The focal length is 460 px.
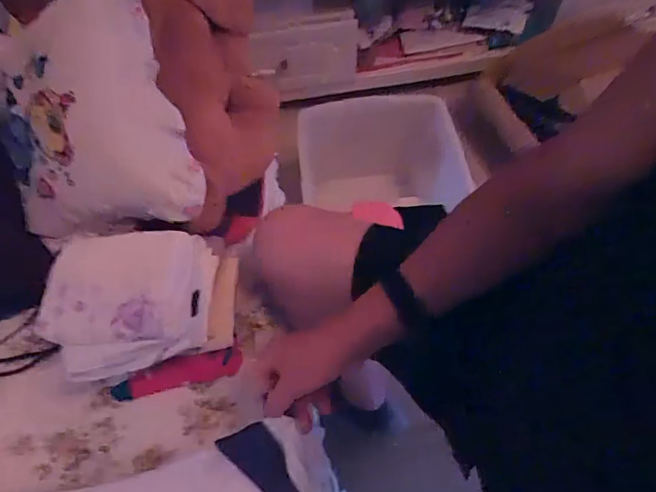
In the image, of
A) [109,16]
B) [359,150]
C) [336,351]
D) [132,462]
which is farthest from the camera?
[359,150]

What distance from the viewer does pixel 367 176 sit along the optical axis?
136.4 cm

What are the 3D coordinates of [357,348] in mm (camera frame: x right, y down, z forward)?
(31, 109, 479)

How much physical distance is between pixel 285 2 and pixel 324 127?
409 millimetres

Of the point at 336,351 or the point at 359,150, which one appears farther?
the point at 359,150

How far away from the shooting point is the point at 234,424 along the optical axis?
621mm

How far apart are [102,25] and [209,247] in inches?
14.08

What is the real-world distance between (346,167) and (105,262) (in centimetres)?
85.9

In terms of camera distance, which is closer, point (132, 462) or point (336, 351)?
point (336, 351)

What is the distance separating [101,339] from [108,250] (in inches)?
4.63

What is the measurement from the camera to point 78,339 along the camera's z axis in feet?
1.876

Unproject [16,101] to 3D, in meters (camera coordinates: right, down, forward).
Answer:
(-0.459, -0.213, 0.671)

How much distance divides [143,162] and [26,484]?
46.0cm

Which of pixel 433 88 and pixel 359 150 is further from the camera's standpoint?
pixel 433 88

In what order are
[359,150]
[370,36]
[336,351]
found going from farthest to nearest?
[370,36] → [359,150] → [336,351]

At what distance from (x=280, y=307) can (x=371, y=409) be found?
32.7 cm

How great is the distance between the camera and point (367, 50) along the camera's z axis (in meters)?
1.587

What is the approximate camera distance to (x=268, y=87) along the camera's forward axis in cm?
149.2

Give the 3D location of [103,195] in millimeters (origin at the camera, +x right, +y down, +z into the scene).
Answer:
(-322, -72, 649)

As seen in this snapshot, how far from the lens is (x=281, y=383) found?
50.4 centimetres

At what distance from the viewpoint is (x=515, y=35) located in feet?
5.246

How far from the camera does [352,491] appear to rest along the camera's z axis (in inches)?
33.19

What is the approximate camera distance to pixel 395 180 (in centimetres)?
137.9
